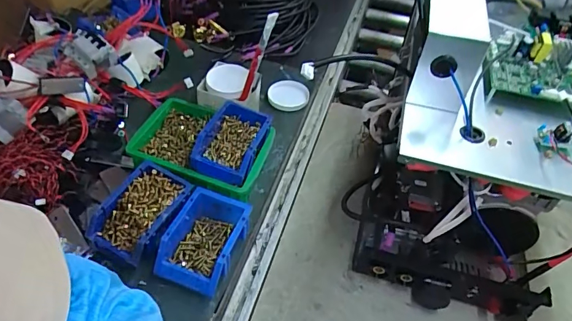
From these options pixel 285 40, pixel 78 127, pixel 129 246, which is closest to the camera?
pixel 129 246

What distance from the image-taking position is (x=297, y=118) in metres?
1.042

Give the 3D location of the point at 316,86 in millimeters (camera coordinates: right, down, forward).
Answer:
(85, -208, 1167)

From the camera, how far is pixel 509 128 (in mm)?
554

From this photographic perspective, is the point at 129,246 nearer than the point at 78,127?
Yes

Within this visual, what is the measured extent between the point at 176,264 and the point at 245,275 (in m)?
0.125

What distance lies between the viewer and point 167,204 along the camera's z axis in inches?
27.87

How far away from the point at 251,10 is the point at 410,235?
0.875 m

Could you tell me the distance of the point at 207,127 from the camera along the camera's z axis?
2.602 feet

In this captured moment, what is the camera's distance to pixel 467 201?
2.019ft

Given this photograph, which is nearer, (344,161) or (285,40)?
(344,161)

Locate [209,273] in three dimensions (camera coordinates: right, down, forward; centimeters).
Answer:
(-12.5, 18.4, 68.4)

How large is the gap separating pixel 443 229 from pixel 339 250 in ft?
0.702

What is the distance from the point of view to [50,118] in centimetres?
83.1

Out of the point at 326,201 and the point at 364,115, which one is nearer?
the point at 364,115

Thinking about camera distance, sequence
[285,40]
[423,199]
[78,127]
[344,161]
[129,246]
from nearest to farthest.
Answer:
1. [129,246]
2. [423,199]
3. [78,127]
4. [344,161]
5. [285,40]

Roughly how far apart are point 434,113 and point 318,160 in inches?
16.43

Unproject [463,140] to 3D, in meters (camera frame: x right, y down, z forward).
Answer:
(0.227, -0.025, 0.536)

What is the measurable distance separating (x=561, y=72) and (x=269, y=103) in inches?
24.32

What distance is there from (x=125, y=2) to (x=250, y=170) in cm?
64.1

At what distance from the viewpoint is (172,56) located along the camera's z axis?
1040 mm

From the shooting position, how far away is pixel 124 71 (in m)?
0.925

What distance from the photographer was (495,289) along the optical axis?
0.681m
